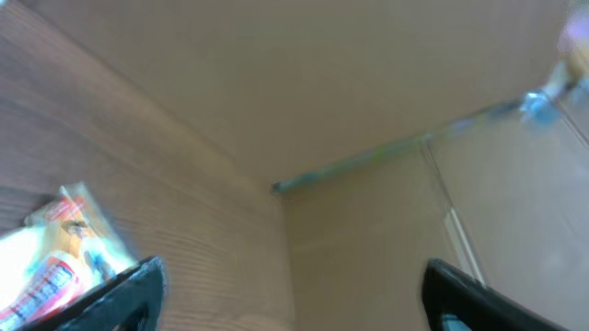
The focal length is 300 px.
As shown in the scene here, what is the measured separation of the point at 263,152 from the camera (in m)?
0.766

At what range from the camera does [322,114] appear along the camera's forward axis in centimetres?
68.2

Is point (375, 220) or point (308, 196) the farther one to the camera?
point (308, 196)

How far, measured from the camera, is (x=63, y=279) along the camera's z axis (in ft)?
0.945

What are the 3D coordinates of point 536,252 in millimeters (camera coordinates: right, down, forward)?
(500, 180, 605)

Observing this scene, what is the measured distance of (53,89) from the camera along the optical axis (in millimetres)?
412

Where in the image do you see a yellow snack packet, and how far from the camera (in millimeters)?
(55, 257), 299 millimeters

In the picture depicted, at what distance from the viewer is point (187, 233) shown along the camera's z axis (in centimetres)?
53.8

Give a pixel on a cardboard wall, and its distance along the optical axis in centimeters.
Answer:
[368,110], 69.0 centimeters

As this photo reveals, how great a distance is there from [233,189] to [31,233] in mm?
439

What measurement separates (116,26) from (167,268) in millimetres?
392

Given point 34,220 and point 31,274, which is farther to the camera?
point 34,220

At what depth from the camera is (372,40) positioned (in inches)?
21.24

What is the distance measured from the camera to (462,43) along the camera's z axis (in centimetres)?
57.0

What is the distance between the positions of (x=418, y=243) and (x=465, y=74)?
0.400 meters

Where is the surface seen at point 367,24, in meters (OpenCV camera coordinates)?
(0.131, -0.241, 0.512)

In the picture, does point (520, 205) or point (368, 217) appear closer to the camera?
point (520, 205)

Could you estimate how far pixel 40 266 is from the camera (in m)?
0.293

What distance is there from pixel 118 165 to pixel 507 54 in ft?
2.505
